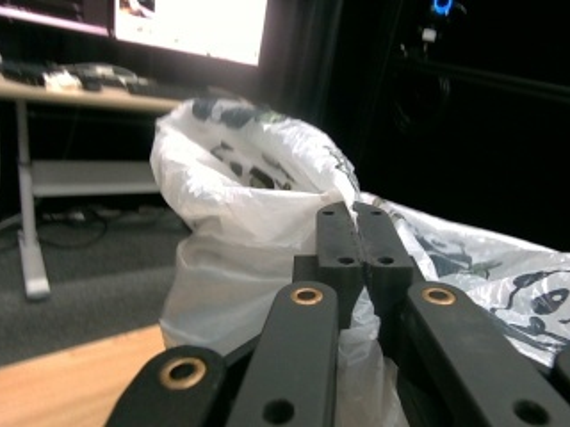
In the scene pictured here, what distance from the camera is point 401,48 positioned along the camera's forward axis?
1336 mm

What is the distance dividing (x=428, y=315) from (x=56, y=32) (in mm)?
1948

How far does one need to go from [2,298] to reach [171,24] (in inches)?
46.95

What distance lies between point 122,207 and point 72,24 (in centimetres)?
92.5

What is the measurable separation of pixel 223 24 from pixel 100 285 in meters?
1.173

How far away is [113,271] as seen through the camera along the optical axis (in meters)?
1.645

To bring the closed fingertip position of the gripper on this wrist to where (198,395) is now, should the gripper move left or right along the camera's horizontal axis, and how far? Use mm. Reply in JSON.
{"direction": "left", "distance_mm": 29}

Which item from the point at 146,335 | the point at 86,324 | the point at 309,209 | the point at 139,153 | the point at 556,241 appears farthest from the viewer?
the point at 139,153

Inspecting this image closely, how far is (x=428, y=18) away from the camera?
1.260 metres

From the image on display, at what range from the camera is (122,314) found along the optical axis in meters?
1.425

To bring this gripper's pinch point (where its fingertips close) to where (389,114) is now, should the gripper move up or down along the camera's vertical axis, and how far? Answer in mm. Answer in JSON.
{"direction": "up", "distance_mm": 378}

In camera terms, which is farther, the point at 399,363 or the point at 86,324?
the point at 86,324

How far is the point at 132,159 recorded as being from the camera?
6.195 feet

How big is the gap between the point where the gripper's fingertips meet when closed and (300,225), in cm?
2.2

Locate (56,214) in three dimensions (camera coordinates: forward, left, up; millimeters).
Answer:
(1925, 1096, -4)

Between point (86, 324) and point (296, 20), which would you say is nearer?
point (86, 324)

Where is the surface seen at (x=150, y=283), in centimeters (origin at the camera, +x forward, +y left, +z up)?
(161.0, 54.4, -28.7)

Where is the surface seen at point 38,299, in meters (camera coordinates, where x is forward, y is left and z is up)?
(1.411, 0.865, -0.304)

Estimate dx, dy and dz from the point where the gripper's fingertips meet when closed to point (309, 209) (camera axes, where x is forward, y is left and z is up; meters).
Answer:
(0.021, 0.009, 0.009)

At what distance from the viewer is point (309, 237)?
127mm

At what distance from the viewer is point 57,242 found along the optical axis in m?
1.754

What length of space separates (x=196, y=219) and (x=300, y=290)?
80mm

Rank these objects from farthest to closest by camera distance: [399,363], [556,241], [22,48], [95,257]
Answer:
[95,257], [22,48], [556,241], [399,363]

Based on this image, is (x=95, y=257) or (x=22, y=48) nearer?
(x=22, y=48)

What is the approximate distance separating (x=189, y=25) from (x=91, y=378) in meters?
1.517

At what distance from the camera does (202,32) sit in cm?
163.1

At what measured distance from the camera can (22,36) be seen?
1.492 metres
